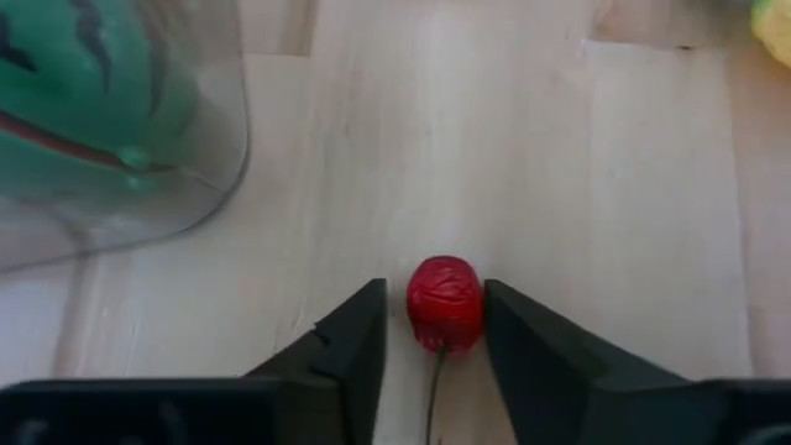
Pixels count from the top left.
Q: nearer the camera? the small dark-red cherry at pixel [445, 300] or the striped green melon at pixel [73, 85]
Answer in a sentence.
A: Depth-wise, of the small dark-red cherry at pixel [445, 300] and the striped green melon at pixel [73, 85], the nearer is the striped green melon.
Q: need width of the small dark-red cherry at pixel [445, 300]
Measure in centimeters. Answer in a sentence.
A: The small dark-red cherry at pixel [445, 300] is approximately 1.9 centimeters in width.
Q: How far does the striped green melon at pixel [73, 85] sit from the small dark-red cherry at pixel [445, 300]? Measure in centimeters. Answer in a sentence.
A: The distance of the small dark-red cherry at pixel [445, 300] from the striped green melon at pixel [73, 85] is about 8.5 centimeters.
